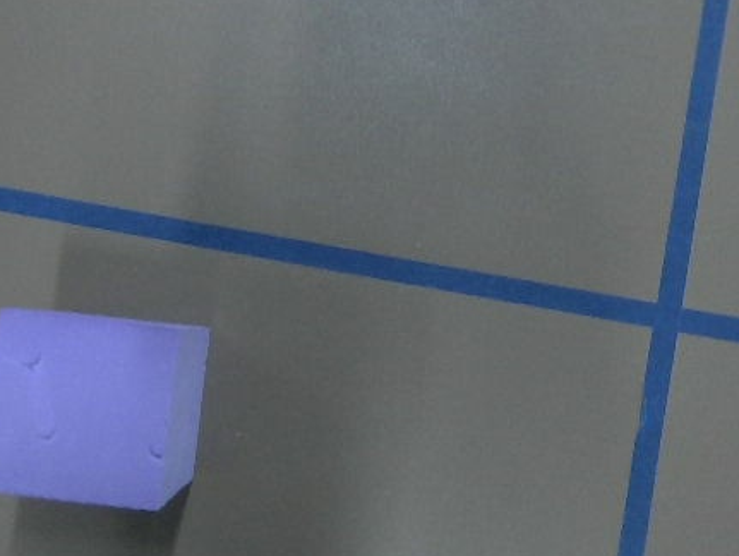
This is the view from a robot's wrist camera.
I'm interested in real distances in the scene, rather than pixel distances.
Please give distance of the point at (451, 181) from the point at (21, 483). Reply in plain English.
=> approx 19.4 centimeters
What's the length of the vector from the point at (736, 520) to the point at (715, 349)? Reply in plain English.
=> 6.8 centimeters
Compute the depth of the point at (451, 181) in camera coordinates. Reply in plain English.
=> Looks like 32.4 centimeters.
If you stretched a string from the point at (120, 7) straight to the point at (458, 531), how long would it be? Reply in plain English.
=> approx 25.3 centimeters
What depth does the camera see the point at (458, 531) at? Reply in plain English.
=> 31.6 centimeters from the camera.
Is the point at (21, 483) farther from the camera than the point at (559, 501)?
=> no
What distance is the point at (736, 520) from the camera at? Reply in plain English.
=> I'd say 32.2 centimeters.
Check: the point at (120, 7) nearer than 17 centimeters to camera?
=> no
